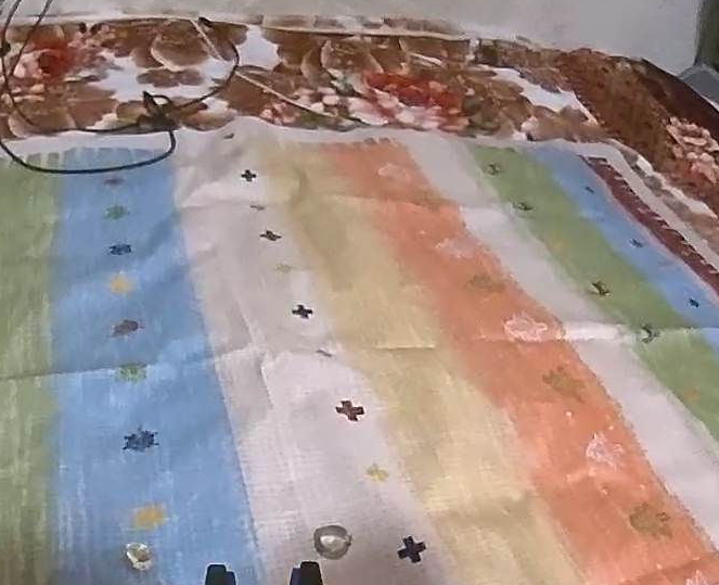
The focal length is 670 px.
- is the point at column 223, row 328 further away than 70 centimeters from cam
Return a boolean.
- false
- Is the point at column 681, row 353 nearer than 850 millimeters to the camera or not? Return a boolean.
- true
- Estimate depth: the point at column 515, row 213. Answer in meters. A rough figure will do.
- Estimated at 0.76 meters.
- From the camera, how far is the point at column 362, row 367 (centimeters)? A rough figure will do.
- It's 48 centimeters away.
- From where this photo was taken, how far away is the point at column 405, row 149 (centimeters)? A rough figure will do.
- Around 84 centimeters.
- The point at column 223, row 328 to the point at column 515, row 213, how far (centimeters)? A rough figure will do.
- Looks like 41 centimeters.
